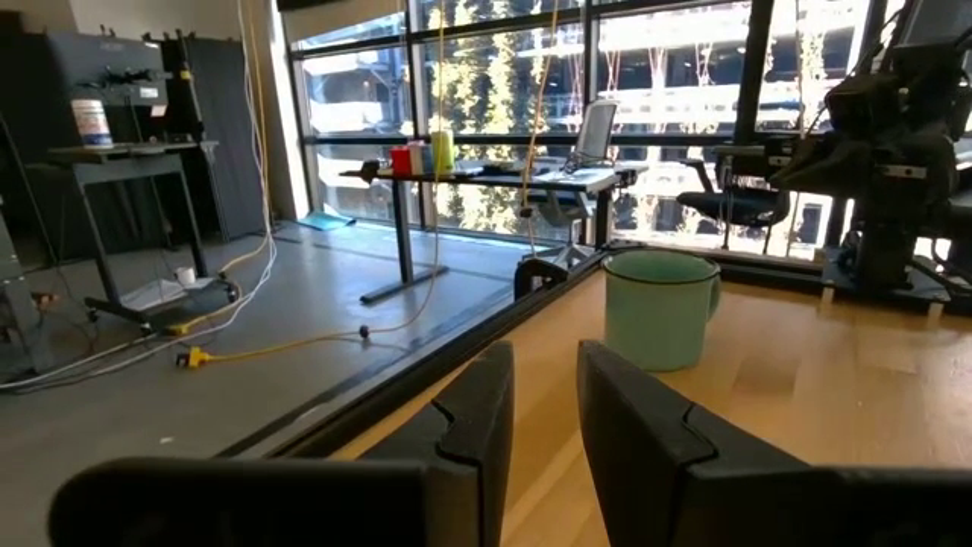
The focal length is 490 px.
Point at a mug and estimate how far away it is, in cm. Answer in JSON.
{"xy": [658, 307], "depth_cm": 44.5}
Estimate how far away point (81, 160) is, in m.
2.338
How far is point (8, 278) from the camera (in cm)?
206.4
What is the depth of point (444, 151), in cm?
210.4
